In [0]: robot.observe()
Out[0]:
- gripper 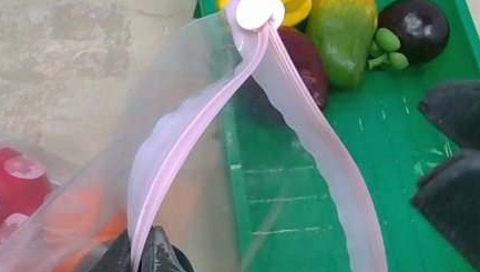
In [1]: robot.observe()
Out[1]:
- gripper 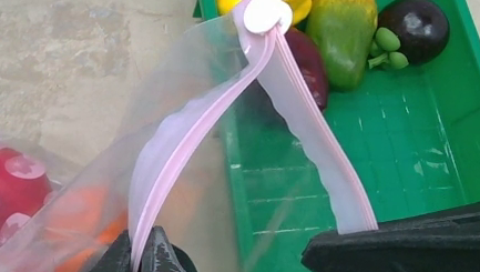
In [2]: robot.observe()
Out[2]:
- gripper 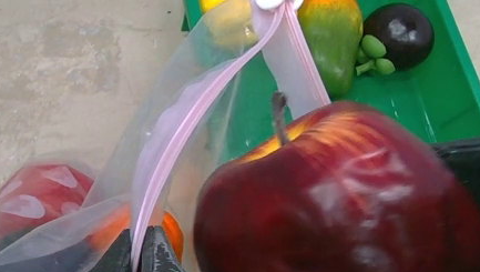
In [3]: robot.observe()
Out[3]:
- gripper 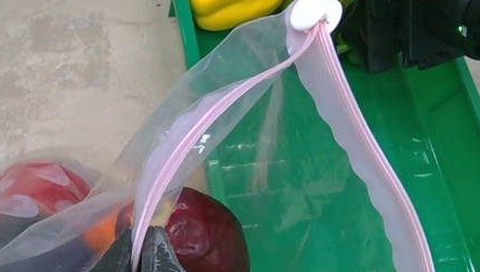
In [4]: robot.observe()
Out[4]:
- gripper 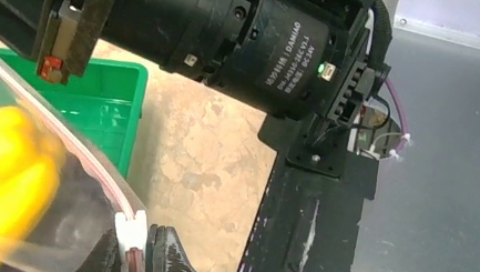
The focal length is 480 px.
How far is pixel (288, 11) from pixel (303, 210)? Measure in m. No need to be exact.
About 0.39 meters apart.
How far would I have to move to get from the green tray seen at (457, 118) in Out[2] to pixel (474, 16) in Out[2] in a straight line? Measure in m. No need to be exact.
It's about 0.17 meters.
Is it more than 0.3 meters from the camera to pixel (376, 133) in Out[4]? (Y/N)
Y.
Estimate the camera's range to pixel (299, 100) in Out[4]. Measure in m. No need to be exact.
Its depth is about 0.22 meters.
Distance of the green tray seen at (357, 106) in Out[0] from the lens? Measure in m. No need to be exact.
It's about 0.47 meters away.
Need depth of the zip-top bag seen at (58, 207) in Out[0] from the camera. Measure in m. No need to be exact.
Somewhere near 0.29 meters.
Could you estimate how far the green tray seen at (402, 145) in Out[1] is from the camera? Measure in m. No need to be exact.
That's 0.47 meters.
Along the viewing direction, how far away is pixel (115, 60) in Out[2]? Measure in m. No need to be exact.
Roughly 0.44 meters from the viewpoint.
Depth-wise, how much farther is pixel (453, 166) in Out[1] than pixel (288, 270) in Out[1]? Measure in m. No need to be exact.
Pixel (453, 166) in Out[1] is farther by 0.08 meters.
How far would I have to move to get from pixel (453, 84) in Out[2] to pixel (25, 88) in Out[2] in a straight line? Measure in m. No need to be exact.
0.39 meters
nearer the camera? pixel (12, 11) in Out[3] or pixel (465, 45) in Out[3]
Pixel (465, 45) in Out[3], I think.
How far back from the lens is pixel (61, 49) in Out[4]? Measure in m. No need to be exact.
It's 0.20 meters away.
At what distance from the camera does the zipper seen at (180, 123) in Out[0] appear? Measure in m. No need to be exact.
Maybe 0.14 meters.
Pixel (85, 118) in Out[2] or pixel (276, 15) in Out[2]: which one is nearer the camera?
Pixel (276, 15) in Out[2] is the nearer one.
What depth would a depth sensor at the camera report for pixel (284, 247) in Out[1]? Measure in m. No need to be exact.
That's 0.40 meters.
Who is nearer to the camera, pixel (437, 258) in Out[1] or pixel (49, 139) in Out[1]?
Looks like pixel (437, 258) in Out[1].
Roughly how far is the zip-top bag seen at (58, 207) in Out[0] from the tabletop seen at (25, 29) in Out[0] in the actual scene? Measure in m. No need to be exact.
~0.21 meters
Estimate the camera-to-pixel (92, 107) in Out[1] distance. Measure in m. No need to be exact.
It's about 0.41 meters away.
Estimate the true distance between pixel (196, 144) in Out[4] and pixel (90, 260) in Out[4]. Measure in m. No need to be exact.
My estimate is 0.51 meters.
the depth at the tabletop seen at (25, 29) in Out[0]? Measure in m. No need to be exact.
About 0.42 meters.
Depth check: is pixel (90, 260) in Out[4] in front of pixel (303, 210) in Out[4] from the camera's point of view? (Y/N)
Y.
